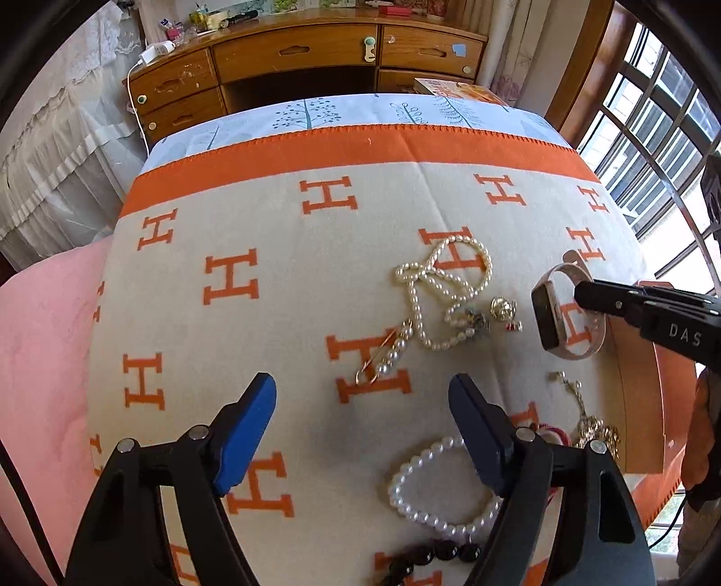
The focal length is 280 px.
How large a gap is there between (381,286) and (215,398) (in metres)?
0.139

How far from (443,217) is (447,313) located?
0.088 m

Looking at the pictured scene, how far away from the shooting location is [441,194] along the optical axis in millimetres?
231

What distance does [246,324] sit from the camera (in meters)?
0.180

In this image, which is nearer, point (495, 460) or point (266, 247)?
point (495, 460)

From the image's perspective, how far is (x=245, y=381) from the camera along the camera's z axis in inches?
6.50

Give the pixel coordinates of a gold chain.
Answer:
(586, 419)

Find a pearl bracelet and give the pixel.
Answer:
[433, 487]

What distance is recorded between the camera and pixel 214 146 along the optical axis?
26.5 centimetres

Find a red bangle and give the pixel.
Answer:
(554, 429)

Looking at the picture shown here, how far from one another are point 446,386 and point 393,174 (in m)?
0.191

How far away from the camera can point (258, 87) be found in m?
0.656

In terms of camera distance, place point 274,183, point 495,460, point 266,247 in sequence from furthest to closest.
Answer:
point 274,183 → point 266,247 → point 495,460

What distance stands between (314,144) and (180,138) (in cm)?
22.2

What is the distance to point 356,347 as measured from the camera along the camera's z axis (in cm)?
17.6

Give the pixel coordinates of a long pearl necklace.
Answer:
[444, 289]

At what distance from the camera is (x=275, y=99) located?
72.7cm

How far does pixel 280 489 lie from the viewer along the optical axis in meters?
0.139

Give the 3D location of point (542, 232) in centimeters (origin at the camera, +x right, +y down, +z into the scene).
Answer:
(17.9, -7.2, 22.1)

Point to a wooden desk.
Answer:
(316,54)

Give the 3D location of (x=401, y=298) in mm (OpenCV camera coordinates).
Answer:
(30, -5, 190)

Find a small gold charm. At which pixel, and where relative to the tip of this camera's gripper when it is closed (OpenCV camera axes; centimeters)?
(504,309), offset (10.8, -3.2, 5.5)

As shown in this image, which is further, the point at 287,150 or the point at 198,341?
the point at 287,150
